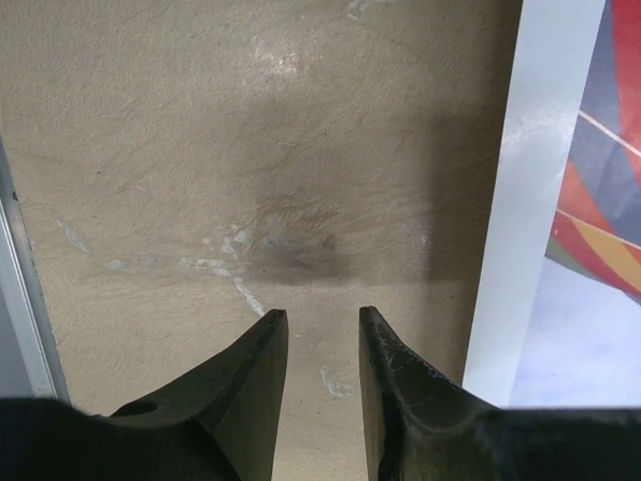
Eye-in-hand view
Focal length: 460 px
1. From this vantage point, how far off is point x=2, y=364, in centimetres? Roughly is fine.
20 cm
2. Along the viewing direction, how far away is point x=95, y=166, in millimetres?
151 mm
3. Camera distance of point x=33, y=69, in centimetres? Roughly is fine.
14 cm
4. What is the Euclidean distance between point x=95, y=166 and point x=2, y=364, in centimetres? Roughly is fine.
11 cm
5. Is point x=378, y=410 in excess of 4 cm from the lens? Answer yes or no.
yes
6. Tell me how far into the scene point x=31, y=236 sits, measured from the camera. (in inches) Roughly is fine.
6 in
